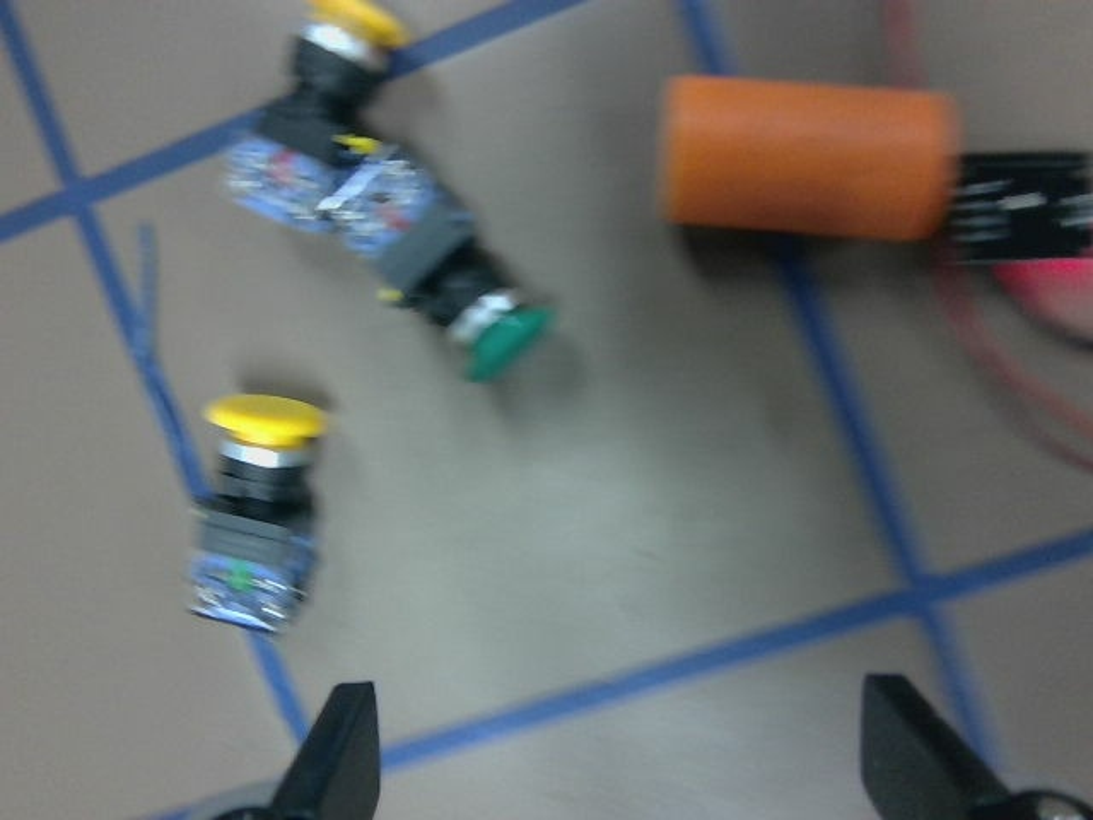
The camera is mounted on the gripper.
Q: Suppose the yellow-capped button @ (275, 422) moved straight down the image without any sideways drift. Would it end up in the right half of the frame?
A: no
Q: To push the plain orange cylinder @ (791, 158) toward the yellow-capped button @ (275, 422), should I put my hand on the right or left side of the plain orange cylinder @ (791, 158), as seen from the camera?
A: right
